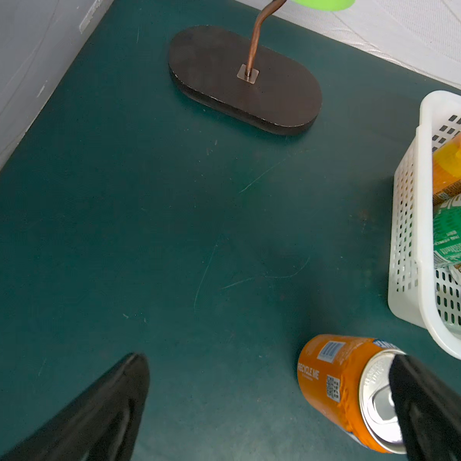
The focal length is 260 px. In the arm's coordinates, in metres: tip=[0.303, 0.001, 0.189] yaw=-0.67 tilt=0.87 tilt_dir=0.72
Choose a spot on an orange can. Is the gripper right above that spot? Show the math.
Orange can: pixel (344, 365)
Spot straight below the gripper: (231, 347)
Error right in the image ≈ 0.070 m
Error up in the image ≈ -0.008 m
Image right, in the arm's axes = (cos(yaw), sin(yaw)) = (cos(-0.67), sin(-0.67)) = (0.784, -0.621)
Image up, in the arm's axes = (-sin(yaw), cos(yaw)) = (0.621, 0.784)
Move = error right · image right + error up · image up = 0.070 · (0.784, -0.621) + (-0.008) · (0.621, 0.784) = (0.050, -0.050) m
Target = tip + move = (0.303, 0.001) + (0.050, -0.050) = (0.353, -0.049) m
Distance to move = √(0.050² + (-0.050)²) = 0.071 m
Lined up (within 0.02 m)? 0.071 ≥ 0.02, so no
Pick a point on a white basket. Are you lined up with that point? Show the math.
White basket: pixel (428, 300)
Spot straight below the gripper: (231, 347)
Error right in the image ≈ 0.146 m
Error up in the image ≈ 0.034 m
Image right, in the arm's axes = (cos(yaw), sin(yaw)) = (cos(-0.67), sin(-0.67)) = (0.784, -0.621)
Image up, in the arm's axes = (-sin(yaw), cos(yaw)) = (0.621, 0.784)
Move = error right · image right + error up · image up = 0.146 · (0.784, -0.621) + 0.034 · (0.621, 0.784) = (0.136, -0.064) m
Target = tip + move = (0.303, 0.001) + (0.136, -0.064) = (0.439, -0.063) m
Distance to move = √(0.136² + (-0.064)²) = 0.150 m
Lined up (within 0.02 m)? 0.150 ≥ 0.02, so no
